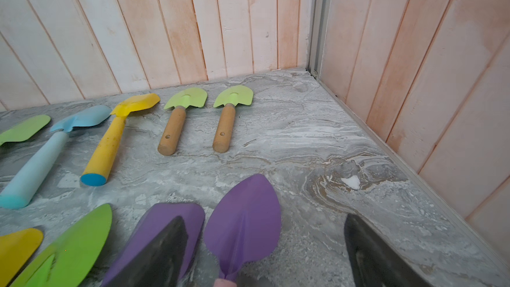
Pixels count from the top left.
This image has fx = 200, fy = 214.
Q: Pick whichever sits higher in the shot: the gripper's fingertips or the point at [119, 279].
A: The gripper's fingertips
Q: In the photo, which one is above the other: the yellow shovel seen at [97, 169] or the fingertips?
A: The yellow shovel seen at [97, 169]
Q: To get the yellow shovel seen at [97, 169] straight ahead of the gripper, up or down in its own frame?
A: Down
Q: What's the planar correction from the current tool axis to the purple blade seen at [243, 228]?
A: Left 23 mm, down 73 mm
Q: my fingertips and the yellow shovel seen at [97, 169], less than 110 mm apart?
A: Nope
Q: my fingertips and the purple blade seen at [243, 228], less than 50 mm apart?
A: Nope
